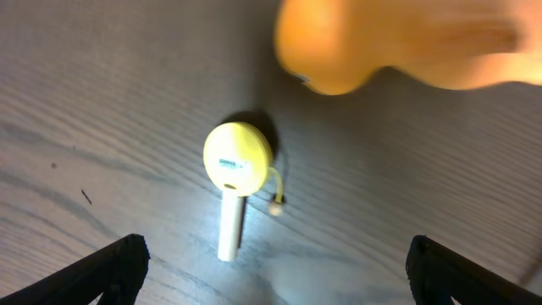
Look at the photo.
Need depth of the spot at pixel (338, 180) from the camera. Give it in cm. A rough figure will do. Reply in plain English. The z-distance from the camera to the spot at pixel (338, 180) is 20 cm.
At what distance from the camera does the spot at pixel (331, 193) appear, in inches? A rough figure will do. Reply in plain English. The estimated depth of the spot at pixel (331, 193) from the camera is 8 in.
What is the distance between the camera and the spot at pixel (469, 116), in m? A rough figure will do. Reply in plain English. The range from the camera to the spot at pixel (469, 116) is 0.18 m.
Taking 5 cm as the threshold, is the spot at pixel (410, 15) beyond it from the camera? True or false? True
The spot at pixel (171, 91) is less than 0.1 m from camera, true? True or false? False
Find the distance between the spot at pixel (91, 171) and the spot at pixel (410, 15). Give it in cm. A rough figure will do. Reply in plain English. Measured in 3D, the distance from the spot at pixel (91, 171) to the spot at pixel (410, 15) is 23 cm.
